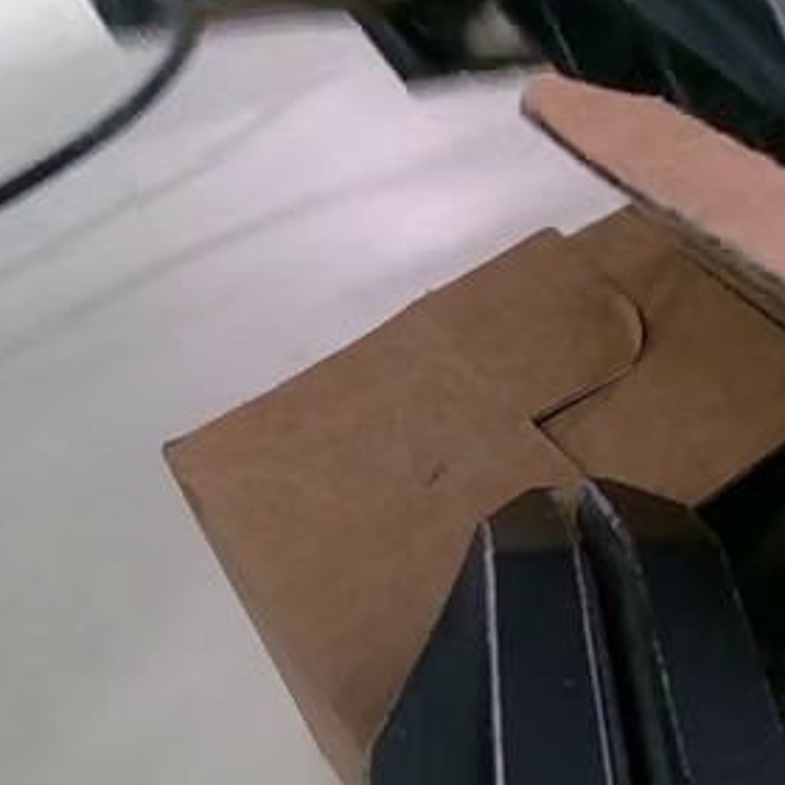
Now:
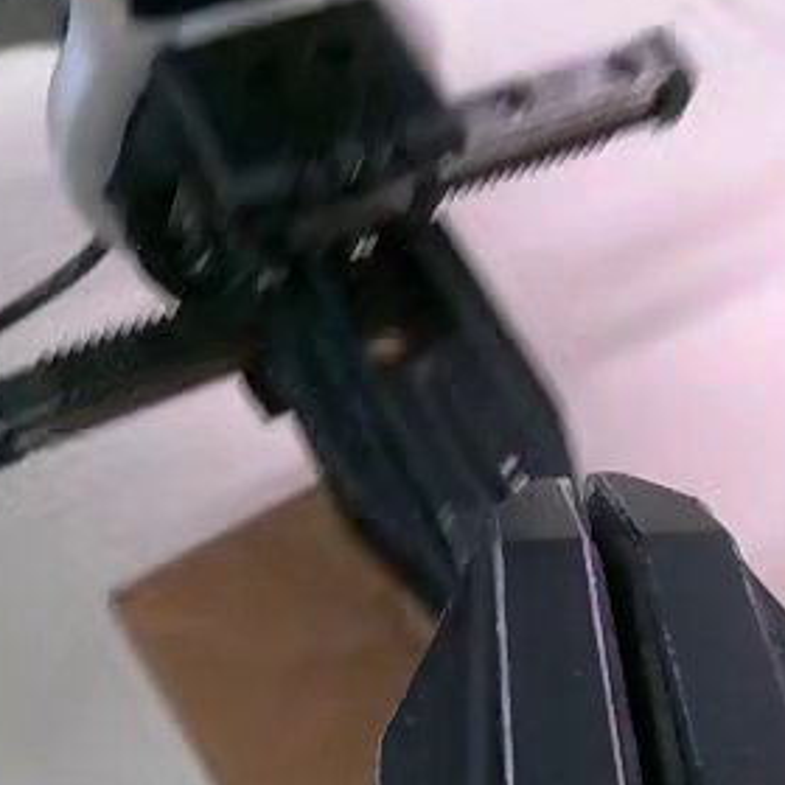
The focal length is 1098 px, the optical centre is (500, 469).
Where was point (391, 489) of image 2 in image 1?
moved
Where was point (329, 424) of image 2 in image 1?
moved
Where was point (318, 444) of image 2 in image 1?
moved
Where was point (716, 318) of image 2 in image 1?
out of view
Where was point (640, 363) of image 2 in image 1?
hidden
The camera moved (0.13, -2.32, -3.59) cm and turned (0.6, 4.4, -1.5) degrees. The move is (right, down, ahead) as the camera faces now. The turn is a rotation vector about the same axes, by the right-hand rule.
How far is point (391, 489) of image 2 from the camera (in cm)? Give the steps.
In image 1: it moved, so can't triangulate
Depth by eye ~ 14.5 cm
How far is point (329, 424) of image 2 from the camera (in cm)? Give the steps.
In image 1: it moved, so can't triangulate
Depth by eye ~ 14.8 cm
